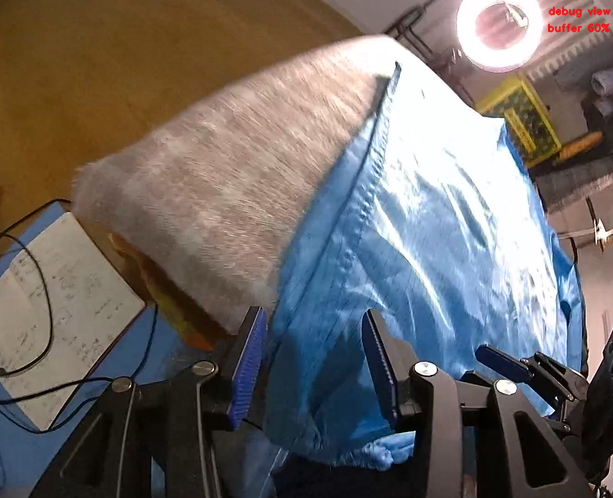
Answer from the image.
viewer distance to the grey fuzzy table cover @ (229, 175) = 0.166 m
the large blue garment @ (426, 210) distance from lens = 0.229 m
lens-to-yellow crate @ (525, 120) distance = 0.801 m
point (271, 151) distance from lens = 0.188 m
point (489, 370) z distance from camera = 0.207 m
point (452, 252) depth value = 0.230 m
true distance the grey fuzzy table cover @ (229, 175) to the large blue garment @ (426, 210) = 0.165 m
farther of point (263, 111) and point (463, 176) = point (463, 176)
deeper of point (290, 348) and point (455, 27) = point (455, 27)
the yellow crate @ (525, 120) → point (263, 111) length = 1.179 m
